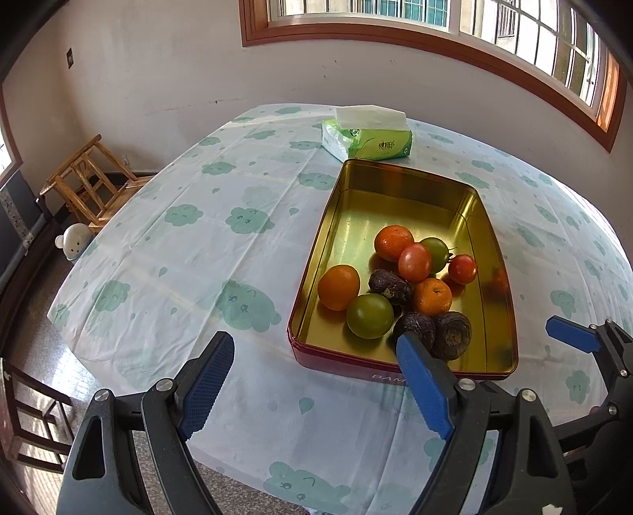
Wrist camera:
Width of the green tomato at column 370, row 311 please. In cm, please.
Approximately 3.7 cm

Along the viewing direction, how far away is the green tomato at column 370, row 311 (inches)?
Approximately 7.0 in

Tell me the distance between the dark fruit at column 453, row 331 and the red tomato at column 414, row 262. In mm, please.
Approximately 68 mm

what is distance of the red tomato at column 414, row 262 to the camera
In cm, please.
Approximately 19.6 cm

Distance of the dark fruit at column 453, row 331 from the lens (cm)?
Approximately 16.9 cm

